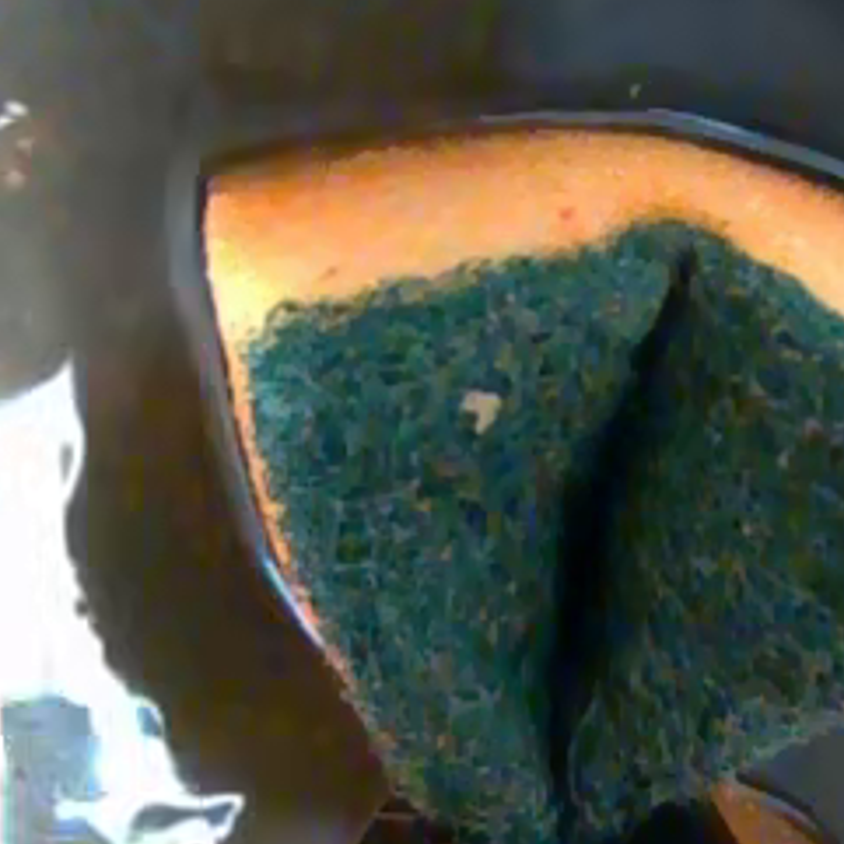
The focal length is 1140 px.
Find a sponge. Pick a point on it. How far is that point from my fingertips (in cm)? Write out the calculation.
Where the fingertips would meet: pixel (534, 762), depth ≈ 9.5 cm
Sponge: pixel (649, 404), depth ≈ 7.2 cm
Ahead = object depth − fingertip depth = 7.2 − 9.5 = -2.3 cm
Right of the fingertips ≈ 0.7 cm
Down from the fingertips ≈ -3.1 cm
Straight-line distance = √(ahead² + right² + down²) = √((-2.3)² + 0.7² + (-3.1)²) = 3.9 cm
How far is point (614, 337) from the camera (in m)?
0.07
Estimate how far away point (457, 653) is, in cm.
6.8
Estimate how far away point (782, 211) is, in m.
0.07
